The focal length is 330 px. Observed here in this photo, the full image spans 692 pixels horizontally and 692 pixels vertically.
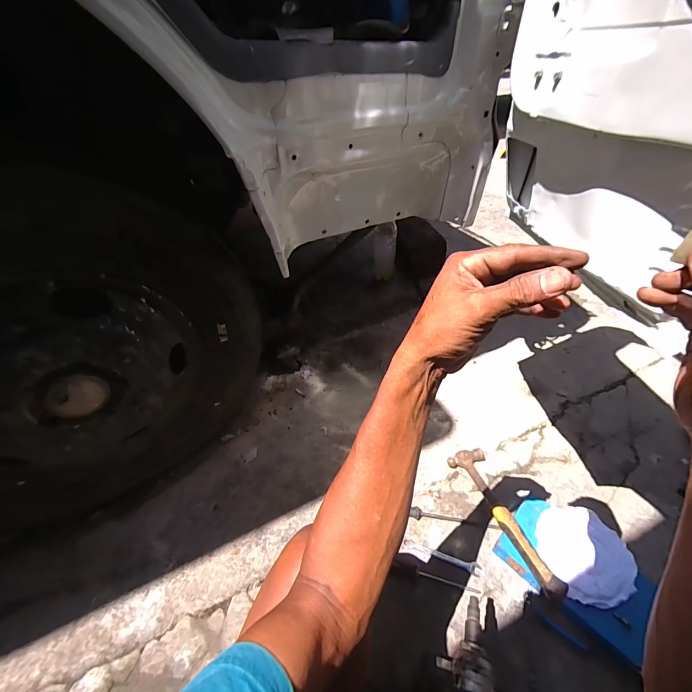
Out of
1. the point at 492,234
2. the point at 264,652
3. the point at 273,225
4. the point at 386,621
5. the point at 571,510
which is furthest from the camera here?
the point at 492,234

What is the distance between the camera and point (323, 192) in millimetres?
656

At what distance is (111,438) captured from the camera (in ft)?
2.099

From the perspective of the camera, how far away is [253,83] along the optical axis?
1.462ft

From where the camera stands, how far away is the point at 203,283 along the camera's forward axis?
0.632 m

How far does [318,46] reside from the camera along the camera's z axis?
471 mm

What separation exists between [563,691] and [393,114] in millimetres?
992

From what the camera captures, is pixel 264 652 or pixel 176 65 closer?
pixel 264 652

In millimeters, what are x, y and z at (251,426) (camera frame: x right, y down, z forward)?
(-262, 223, 925)

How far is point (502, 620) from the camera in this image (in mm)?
613

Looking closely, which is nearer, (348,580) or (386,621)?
(348,580)

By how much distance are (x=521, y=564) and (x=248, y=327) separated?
2.379ft

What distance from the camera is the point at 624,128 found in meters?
0.335

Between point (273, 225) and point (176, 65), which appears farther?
point (273, 225)

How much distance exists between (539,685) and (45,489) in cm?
93.7

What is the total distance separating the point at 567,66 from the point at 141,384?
0.784m

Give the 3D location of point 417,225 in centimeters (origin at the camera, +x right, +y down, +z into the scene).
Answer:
(27.9, -47.2, 131.4)

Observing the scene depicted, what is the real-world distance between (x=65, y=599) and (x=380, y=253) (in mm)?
1254

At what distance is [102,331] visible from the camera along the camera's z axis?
0.532 m

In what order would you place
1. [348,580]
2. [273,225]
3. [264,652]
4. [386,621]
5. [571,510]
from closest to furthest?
[264,652] < [348,580] < [273,225] < [386,621] < [571,510]

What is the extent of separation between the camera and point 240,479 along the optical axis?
2.679 ft

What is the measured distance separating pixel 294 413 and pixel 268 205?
0.610m

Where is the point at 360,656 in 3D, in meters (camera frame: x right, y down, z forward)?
(0.024, 0.518, 0.558)
